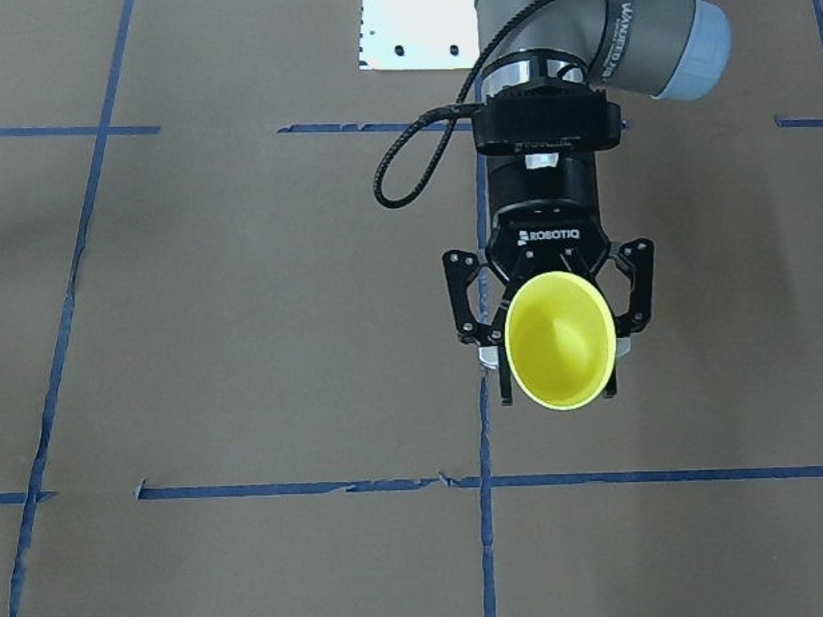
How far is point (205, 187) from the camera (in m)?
0.95
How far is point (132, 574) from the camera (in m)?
0.79
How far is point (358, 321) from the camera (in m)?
0.89
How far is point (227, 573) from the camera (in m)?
0.79
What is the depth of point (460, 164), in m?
0.97
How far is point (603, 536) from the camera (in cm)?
81.9
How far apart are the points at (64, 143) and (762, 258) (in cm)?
73.5
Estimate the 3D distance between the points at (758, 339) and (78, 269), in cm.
67.3
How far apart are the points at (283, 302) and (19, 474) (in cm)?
27.7
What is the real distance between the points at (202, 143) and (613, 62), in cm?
51.7
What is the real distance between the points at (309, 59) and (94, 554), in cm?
56.7
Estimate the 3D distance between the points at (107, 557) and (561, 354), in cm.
47.9
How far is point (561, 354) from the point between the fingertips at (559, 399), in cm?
5.1
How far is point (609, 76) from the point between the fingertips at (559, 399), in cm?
24.6
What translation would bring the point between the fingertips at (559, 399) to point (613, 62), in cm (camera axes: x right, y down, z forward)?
4.0, -24.0, 5.3
